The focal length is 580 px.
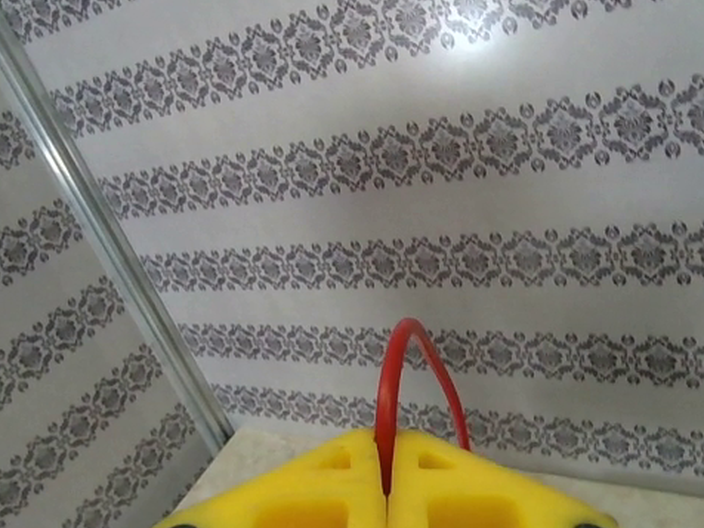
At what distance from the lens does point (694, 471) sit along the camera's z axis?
666mm

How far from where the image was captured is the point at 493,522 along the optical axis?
7.2cm

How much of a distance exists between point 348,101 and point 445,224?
171 mm

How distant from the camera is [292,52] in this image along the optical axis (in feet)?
2.007

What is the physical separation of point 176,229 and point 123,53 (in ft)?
0.834

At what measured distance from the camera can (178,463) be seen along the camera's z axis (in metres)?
1.039

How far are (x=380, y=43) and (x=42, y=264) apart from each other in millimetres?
587

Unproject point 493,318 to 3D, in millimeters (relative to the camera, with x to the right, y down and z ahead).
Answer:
(167, 64, 685)

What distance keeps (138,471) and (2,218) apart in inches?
17.79

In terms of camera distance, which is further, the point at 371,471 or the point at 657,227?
the point at 657,227

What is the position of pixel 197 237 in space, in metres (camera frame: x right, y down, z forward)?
(-0.222, -0.039, 0.848)

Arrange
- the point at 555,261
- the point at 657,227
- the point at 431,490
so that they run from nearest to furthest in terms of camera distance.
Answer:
the point at 431,490, the point at 657,227, the point at 555,261

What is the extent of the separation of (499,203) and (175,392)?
0.700 m

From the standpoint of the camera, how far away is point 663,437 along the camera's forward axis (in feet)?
2.172

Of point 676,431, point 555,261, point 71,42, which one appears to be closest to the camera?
point 555,261

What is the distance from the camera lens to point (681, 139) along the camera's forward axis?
0.484m

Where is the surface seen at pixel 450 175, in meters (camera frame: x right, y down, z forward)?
(0.104, -0.094, 0.607)

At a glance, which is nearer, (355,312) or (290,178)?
(290,178)

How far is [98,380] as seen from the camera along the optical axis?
2.998 feet

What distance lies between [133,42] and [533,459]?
29.08 inches

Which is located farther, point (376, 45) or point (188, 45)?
point (188, 45)

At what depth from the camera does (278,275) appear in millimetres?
816

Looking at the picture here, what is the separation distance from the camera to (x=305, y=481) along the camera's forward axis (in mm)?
74
